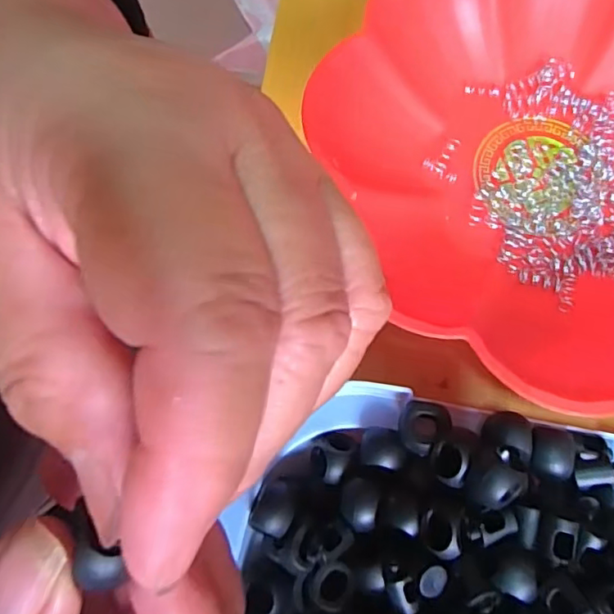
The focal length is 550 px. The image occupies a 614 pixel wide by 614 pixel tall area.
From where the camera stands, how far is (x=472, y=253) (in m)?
0.232

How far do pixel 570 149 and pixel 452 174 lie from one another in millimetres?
57

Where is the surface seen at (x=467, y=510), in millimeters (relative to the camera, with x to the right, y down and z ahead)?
(52, 62, 182)

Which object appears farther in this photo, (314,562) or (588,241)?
(588,241)

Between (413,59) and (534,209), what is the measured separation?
0.090 m

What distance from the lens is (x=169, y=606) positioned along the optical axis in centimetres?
11.7

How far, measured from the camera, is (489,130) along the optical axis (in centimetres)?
24.4

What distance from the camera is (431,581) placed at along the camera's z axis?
17.9 cm

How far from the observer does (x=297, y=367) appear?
0.298ft

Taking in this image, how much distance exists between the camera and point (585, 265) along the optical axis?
0.221m

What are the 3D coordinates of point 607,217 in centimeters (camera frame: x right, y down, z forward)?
(13.3, -4.0, 22.5)

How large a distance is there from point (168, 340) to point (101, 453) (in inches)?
1.31

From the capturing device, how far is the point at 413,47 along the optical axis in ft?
0.775

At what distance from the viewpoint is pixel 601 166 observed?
0.229 meters

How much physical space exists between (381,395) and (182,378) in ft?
0.467

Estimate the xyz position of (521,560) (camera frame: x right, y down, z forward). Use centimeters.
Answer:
(6.6, 7.4, 17.3)

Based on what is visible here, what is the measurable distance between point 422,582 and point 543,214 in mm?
150

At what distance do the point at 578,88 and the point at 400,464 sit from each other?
194 mm

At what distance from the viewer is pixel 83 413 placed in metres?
0.098
